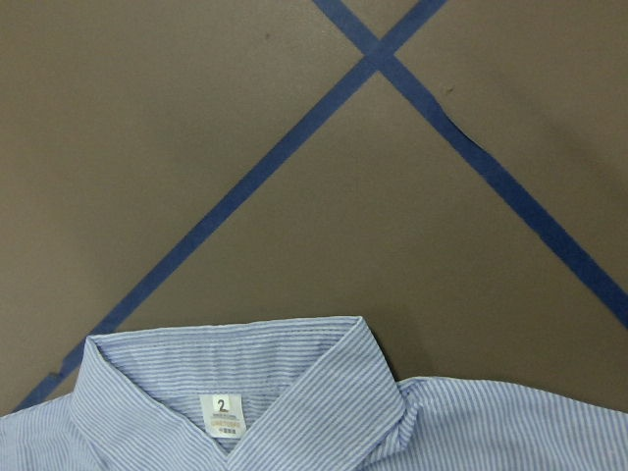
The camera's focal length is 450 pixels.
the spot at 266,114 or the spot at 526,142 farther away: the spot at 266,114
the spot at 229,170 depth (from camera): 246 mm
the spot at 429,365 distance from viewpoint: 216 mm
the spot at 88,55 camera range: 272 mm
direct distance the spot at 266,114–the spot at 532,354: 175 mm
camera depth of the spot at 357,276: 226 mm
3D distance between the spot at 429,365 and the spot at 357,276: 54 mm
